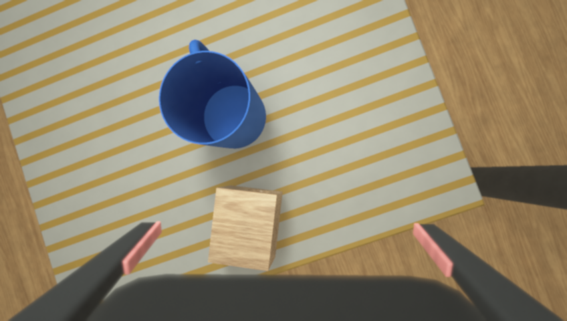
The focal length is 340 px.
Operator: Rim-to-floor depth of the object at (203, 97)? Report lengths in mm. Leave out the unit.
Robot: 109
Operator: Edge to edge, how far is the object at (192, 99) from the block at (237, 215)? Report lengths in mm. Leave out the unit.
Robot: 42
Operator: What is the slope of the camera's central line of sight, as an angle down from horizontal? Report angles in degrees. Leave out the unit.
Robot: 84
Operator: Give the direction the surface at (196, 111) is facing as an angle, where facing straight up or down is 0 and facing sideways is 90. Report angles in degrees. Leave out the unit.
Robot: 88
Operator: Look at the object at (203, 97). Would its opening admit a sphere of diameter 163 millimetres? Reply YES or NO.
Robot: NO
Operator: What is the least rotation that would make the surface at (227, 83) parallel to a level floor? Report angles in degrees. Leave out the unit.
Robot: 87
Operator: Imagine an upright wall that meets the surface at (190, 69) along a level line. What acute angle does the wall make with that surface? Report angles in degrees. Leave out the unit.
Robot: 1
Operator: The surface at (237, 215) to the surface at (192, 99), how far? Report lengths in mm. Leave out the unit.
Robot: 136
